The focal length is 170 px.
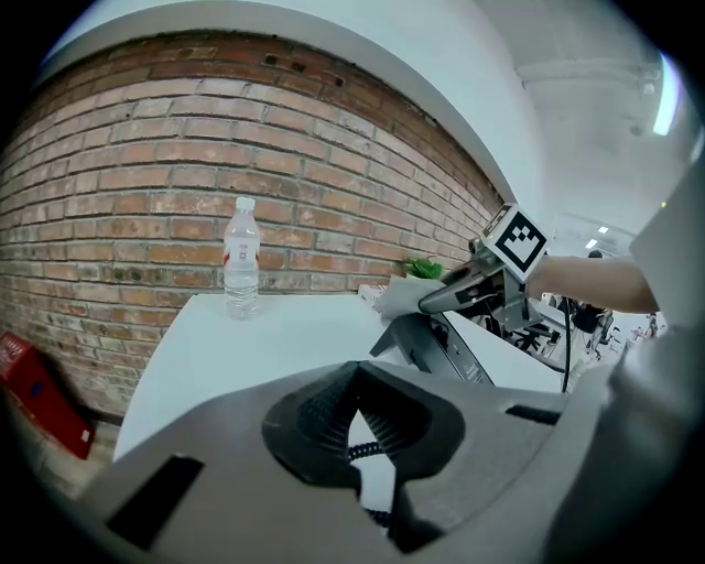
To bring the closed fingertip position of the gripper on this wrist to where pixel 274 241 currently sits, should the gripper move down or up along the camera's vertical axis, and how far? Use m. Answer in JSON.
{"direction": "up", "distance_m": 0.152}

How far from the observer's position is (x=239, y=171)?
0.961 feet

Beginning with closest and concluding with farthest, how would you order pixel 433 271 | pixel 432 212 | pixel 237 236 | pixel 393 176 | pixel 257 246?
pixel 237 236
pixel 257 246
pixel 393 176
pixel 433 271
pixel 432 212

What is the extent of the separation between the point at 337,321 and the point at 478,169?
1.04 metres

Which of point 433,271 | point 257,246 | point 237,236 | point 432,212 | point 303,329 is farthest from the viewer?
point 432,212

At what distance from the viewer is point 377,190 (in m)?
0.47

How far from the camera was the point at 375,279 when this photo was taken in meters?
0.58

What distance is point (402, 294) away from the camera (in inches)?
10.07

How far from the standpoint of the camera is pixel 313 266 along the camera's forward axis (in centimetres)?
45.9

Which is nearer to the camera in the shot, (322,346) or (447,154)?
(322,346)

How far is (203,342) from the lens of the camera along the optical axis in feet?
0.68

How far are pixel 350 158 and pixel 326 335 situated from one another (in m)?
0.46

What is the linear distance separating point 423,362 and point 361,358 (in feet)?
0.39

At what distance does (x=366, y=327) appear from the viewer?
379 millimetres

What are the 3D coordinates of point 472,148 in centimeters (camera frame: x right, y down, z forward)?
(50.0, -56.6, 50.4)

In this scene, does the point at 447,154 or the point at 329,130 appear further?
the point at 447,154

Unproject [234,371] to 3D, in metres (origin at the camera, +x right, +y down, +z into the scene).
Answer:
(-0.166, 0.126, 0.183)

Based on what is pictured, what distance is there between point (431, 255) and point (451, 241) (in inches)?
6.34

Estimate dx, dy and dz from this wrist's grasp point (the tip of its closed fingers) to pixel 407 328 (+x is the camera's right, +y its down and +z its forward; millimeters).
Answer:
(65, 13, 108)

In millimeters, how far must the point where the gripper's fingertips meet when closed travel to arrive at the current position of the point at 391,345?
164

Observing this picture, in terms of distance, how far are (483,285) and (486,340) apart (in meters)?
0.34

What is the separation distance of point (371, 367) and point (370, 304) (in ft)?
1.30

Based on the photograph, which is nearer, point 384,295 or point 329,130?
point 384,295

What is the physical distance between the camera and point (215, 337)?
0.23 m

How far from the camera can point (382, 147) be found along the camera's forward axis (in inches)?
16.74

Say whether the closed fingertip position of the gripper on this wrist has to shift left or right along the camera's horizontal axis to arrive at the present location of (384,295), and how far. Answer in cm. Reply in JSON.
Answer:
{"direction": "right", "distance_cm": 4.2}

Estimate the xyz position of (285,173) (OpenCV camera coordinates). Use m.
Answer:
(-0.164, -0.259, 0.343)
